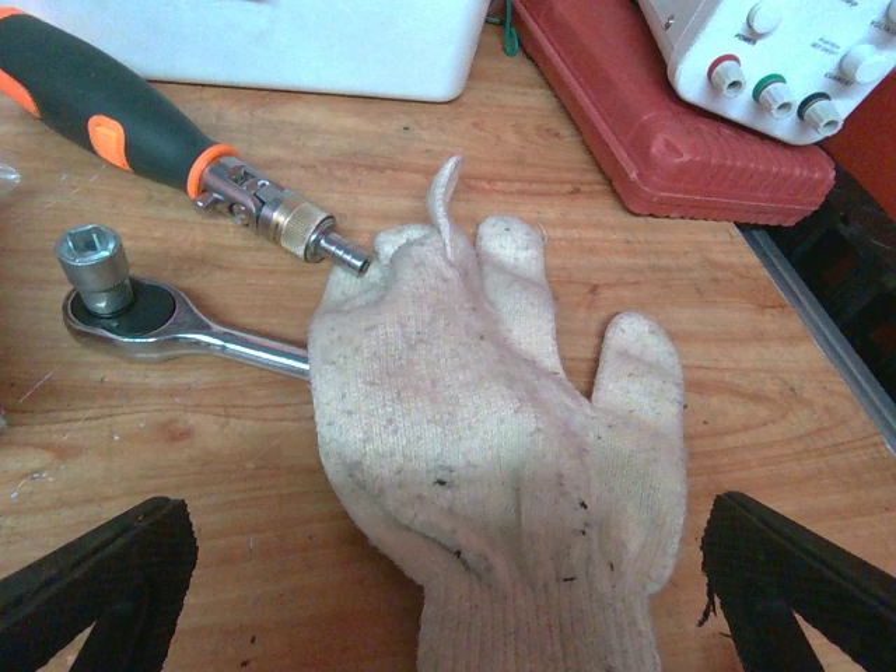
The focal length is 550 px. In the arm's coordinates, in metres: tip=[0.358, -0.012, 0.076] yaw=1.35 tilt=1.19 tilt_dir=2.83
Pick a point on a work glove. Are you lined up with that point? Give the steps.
Work glove: pixel (524, 497)
Spot straight below the gripper: (401, 612)
Error right in the image ≈ 0.031 m
Error up in the image ≈ 0.027 m
Image right, in the arm's axes = (cos(yaw), sin(yaw)) = (cos(1.35), sin(1.35)) = (0.219, 0.976)
Image up, in the arm's axes = (-sin(yaw), cos(yaw)) = (-0.976, 0.219)
Move = error right * image right + error up * image up = 0.031 * (0.219, 0.976) + 0.027 * (-0.976, 0.219) = (-0.020, 0.036) m
New position = tip + move = (0.358, -0.012) + (-0.020, 0.036) = (0.338, 0.024) m
Length of the move = sqrt((-0.020)^2 + 0.036^2) = 0.041 m
Lined up (within 0.02 m)? 0.041 >= 0.02, so no
